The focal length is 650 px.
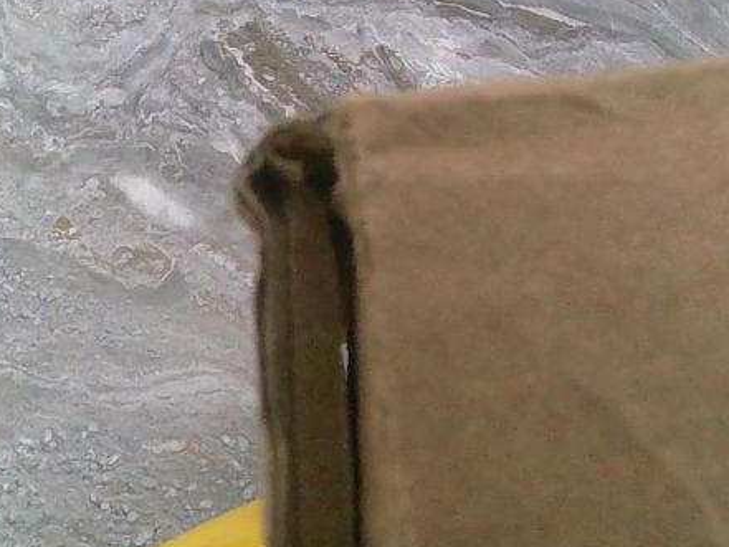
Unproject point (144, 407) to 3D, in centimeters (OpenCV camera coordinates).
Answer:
(-7.6, 4.6, 22.1)

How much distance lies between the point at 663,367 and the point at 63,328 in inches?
8.12

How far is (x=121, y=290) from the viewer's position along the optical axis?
8.97 inches

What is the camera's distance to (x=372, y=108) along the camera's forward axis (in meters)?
0.061

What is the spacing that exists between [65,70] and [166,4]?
0.054 m

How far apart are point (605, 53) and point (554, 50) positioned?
43 mm

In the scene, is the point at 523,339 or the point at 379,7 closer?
the point at 523,339

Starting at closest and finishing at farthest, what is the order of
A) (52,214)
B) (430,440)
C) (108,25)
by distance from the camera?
(430,440) → (52,214) → (108,25)

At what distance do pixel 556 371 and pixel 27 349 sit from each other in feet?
0.661

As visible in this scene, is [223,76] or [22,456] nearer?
[22,456]

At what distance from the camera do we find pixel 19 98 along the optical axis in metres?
0.228

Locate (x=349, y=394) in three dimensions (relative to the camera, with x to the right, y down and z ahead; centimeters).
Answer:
(-0.1, 1.0, 5.6)

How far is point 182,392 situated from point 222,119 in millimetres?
111

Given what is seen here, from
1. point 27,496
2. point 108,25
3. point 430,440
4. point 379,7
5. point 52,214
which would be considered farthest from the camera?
point 379,7

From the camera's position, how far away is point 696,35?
44.7cm

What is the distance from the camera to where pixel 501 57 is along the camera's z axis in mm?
351

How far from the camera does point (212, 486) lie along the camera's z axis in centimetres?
22.5

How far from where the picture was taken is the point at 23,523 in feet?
0.644

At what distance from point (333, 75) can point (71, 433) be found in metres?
0.187

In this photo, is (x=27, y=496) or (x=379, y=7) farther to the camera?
(x=379, y=7)

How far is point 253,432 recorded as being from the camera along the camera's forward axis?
237 mm

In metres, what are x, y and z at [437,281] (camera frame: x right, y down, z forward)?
(0.006, 0.001, 0.055)

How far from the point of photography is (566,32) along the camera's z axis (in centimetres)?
38.3
